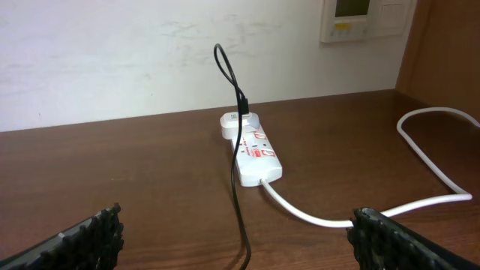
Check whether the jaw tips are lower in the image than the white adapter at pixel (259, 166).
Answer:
yes
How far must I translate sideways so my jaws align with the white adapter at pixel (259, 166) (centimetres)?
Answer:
3.0 right
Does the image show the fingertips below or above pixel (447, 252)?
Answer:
above
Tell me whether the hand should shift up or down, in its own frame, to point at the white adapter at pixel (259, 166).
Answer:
down
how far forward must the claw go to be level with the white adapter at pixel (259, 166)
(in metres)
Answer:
0.239
